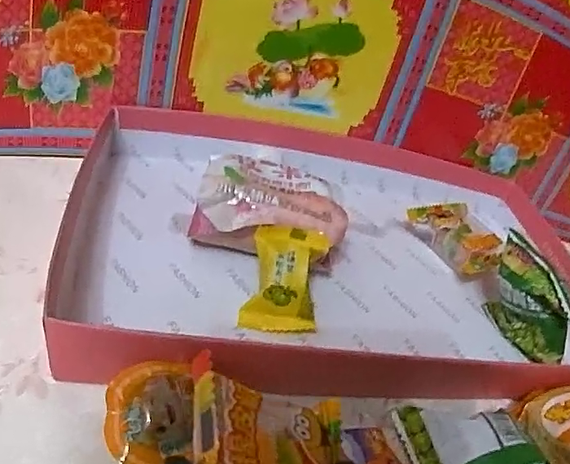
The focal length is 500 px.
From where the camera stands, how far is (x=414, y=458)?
0.497ft

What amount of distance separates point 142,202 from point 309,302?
0.108 metres

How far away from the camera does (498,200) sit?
1.158ft

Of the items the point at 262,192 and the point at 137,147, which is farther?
the point at 137,147

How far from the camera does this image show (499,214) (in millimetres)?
352

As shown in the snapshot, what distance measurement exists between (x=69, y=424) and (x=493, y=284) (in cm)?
23.9

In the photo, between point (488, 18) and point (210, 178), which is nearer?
point (210, 178)

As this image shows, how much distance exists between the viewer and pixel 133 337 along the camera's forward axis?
0.497 ft

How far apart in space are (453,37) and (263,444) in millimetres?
269

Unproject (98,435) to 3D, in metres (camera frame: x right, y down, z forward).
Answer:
(-0.064, 0.067, 0.150)

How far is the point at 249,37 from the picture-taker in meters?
0.269

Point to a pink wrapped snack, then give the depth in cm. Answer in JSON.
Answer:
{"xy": [268, 199], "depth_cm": 22.7}

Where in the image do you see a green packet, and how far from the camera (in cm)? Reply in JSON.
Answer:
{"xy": [532, 305], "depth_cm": 22.3}

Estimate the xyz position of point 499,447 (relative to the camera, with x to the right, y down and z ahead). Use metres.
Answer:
(0.074, 0.069, 0.146)

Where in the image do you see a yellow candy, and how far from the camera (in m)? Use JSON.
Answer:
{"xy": [280, 293], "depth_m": 0.205}

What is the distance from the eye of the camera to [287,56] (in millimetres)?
280

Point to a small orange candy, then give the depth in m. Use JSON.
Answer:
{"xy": [455, 236], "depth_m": 0.277}

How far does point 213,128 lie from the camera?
296 millimetres

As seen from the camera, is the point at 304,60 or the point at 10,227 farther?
the point at 304,60

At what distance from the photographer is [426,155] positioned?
1.095ft

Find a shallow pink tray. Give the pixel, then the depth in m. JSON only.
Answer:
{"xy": [325, 362], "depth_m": 0.170}

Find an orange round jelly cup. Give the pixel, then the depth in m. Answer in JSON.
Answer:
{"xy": [142, 431], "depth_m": 0.142}

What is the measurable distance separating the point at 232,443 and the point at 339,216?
0.147m
